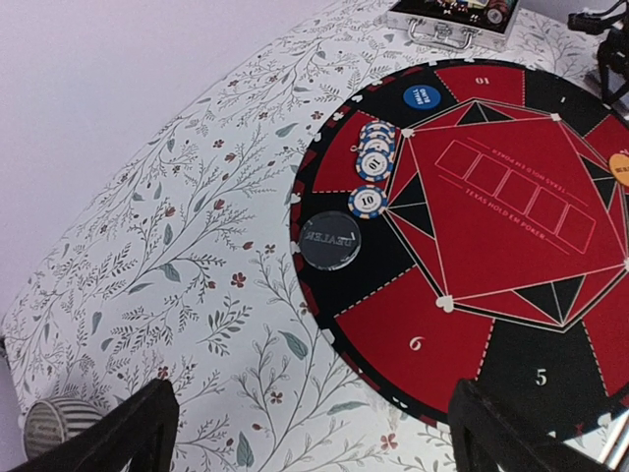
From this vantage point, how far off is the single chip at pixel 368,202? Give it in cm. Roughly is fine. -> It's 34 centimeters away.
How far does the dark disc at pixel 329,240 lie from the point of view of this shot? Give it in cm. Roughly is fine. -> Maybe 32 centimeters.
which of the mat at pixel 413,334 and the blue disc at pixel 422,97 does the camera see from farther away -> The blue disc is the more distant one.
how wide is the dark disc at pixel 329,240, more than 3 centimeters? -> Yes
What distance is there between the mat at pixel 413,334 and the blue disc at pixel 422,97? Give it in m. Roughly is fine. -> It's about 0.29 meters.
